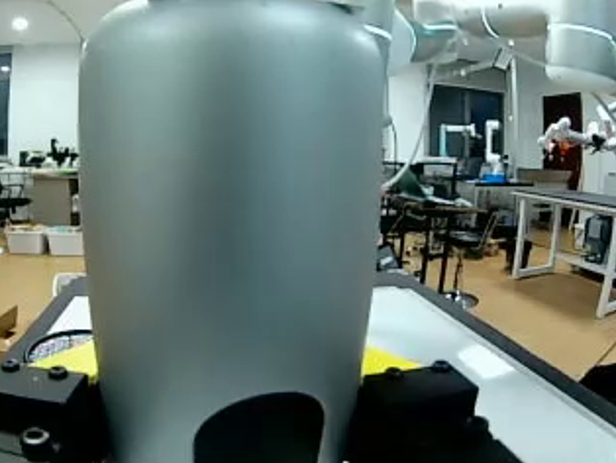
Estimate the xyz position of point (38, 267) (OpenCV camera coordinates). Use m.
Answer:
(-2.187, 0.352, 2.889)

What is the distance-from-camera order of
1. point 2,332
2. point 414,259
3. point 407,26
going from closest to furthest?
point 407,26
point 2,332
point 414,259

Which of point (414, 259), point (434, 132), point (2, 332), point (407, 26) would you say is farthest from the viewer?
point (434, 132)

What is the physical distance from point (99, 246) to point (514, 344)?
1.919ft

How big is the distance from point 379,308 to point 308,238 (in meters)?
0.621

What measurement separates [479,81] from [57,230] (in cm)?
557.0

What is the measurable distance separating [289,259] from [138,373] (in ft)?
0.111

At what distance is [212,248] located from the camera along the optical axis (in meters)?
0.060

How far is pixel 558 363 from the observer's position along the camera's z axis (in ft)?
6.062

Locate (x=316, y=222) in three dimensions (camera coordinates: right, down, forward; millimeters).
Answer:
(1, -1, 65)

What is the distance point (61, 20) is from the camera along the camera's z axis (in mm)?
3642

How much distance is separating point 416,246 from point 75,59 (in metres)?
4.733

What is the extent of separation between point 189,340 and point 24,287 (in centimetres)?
312.6

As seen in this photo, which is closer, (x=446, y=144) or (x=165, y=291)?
(x=165, y=291)

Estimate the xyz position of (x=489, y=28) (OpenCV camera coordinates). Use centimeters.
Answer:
(37.6, -38.0, 69.4)

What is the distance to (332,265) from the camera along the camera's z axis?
0.227 feet

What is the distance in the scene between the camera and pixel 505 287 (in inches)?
121.45

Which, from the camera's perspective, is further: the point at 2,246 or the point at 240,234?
the point at 2,246

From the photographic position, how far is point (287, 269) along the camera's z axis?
6.4 cm

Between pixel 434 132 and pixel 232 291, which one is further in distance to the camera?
pixel 434 132

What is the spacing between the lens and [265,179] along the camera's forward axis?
0.196ft

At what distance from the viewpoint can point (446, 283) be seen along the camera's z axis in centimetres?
316.0

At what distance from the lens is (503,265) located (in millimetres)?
3714
